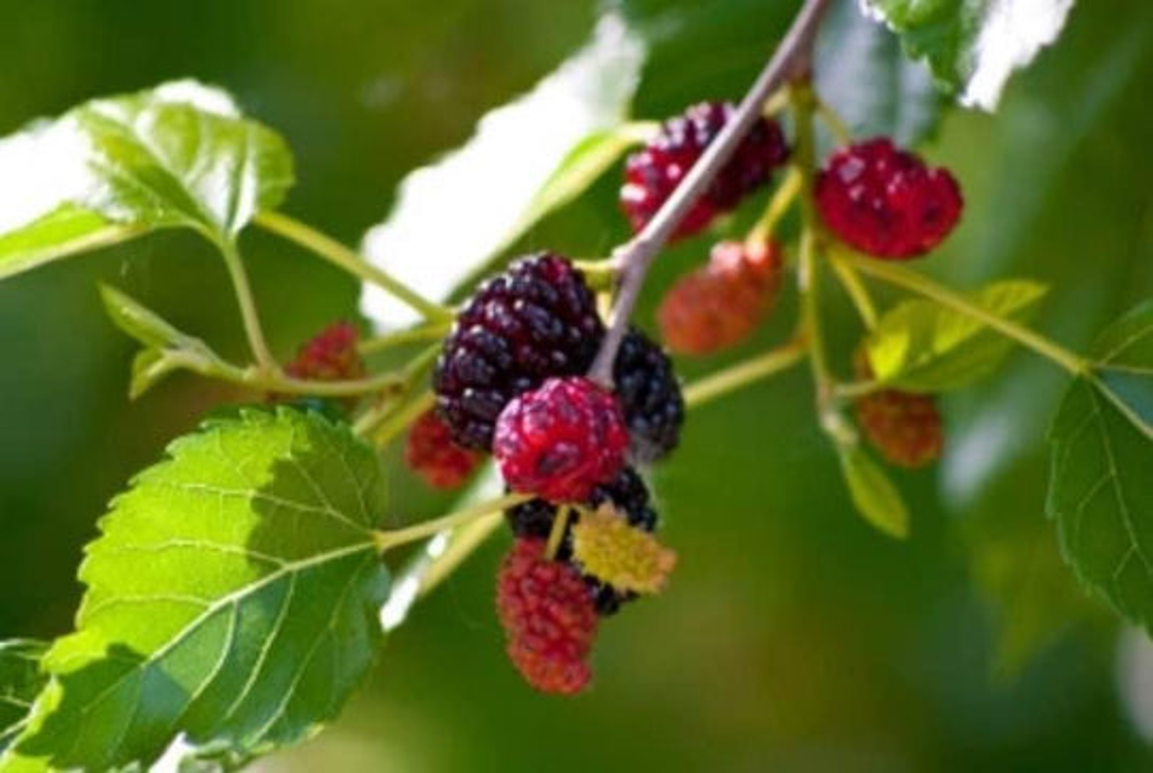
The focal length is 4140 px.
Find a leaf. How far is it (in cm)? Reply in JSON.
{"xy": [504, 174], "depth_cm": 53.8}
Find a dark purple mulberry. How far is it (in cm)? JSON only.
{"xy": [513, 342], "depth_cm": 43.7}
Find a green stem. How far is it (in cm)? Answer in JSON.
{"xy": [814, 272], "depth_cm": 48.2}
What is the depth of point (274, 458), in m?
0.43
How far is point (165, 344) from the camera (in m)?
0.45
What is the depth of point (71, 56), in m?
0.68
